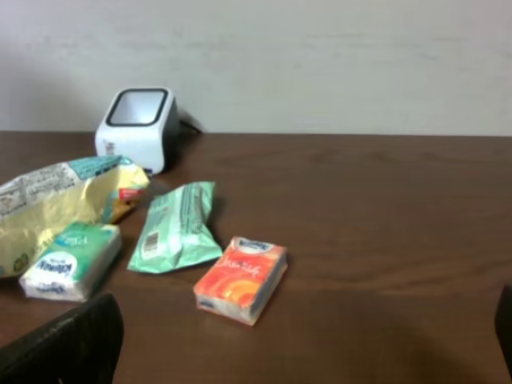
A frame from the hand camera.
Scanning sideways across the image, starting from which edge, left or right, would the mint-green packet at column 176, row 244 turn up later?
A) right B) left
A)
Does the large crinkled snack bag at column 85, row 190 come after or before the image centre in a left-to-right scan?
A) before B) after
A)
